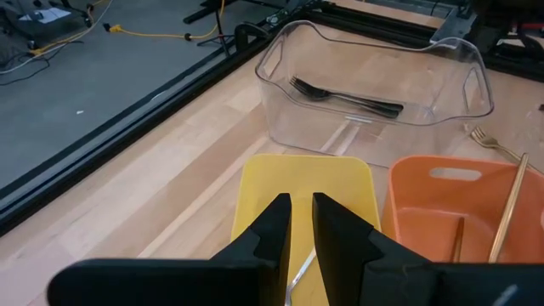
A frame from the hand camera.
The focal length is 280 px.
Q: how far away is the spot at <410, 224> from the camera in this shot
A: Approximately 30 centimeters.
Q: I'd like the distance from the camera to the spot at <3, 110>.
A: I'd estimate 186 centimeters.
Q: Quick one: depth of the spot at <518, 95>?
A: Roughly 44 centimeters.
Q: In this picture, how far from the camera is the spot at <202, 59>?
A: The camera is 221 centimeters from the spot at <202, 59>.
Q: Length of the straight line joining the spot at <3, 110> and the spot at <273, 133>?
A: It comes to 237 centimeters.
Q: please estimate depth for the spot at <192, 170>
A: 36 centimeters or so.
